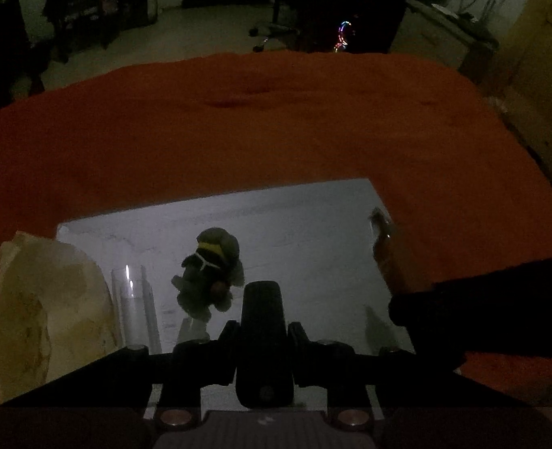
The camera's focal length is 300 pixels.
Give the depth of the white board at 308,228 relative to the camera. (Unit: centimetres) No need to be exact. 29 centimetres
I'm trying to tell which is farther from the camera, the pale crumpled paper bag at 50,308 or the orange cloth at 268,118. The orange cloth
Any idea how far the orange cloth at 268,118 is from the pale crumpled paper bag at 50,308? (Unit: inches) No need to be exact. 15 inches
